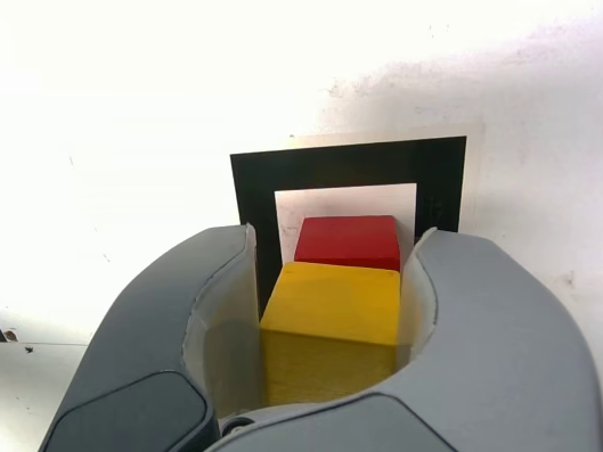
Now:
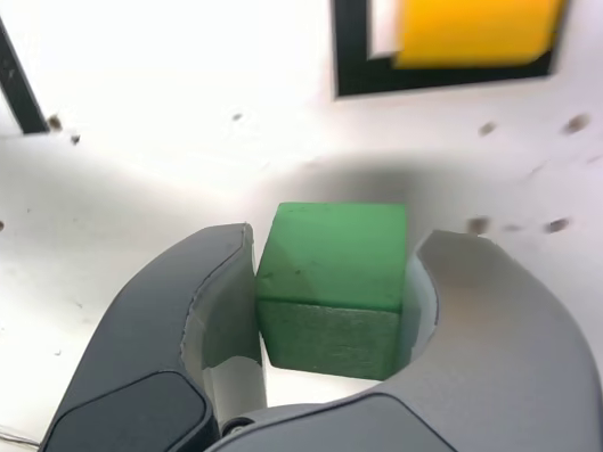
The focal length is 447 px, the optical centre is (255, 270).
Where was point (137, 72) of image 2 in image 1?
[83, 307]
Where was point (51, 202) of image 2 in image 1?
[7, 391]
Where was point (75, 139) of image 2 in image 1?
[29, 349]
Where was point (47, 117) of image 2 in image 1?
[3, 331]
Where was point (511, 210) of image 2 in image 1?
hidden
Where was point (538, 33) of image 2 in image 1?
hidden
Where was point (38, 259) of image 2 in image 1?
out of view
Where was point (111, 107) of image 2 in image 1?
[60, 329]
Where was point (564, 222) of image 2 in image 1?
out of view
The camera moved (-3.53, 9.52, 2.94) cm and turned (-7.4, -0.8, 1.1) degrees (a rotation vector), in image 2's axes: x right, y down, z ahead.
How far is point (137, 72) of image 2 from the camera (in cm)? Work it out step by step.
Match in image 1: (83, 307)
Lens distortion: small
Corrected for the turn = (83, 307) rotated by (7.4, 0.8, -1.1) degrees = (91, 252)
Shift in y = 252 - 72 = 180 px
Pixels from centre = 252 - 270 = -18 px
Depth = (focal length × move down - pixels from centre × move ahead) / shift = (447 × 9.52 - (-18) × 2.94) / 180 = (4255.44 - (-52.92)) / 180 = 4308.36 / 180 = 23.9 cm
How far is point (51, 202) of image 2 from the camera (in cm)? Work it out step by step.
Match in image 1: (7, 391)
Lens distortion: small
Corrected for the turn = (7, 391) rotated by (7.4, 0.8, -1.1) degrees = (23, 335)
Shift in y = 335 - 202 = 133 px
Pixels from centre = 335 - 270 = 65 px
Depth = (focal length × move down - pixels from centre × move ahead) / shift = (447 × 9.52 - 65 × 2.94) / 133 = (4255.44 - 191.1) / 133 = 4064.34 / 133 = 30.6 cm
